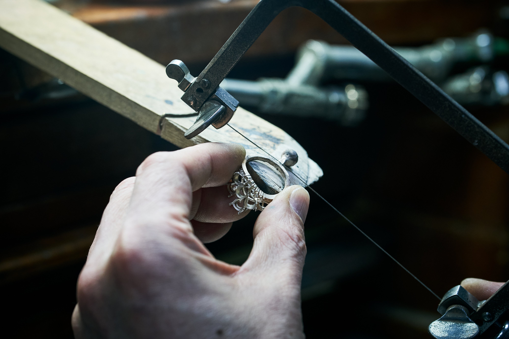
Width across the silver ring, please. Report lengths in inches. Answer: The span of the silver ring from edge to edge is 1.0 inches.
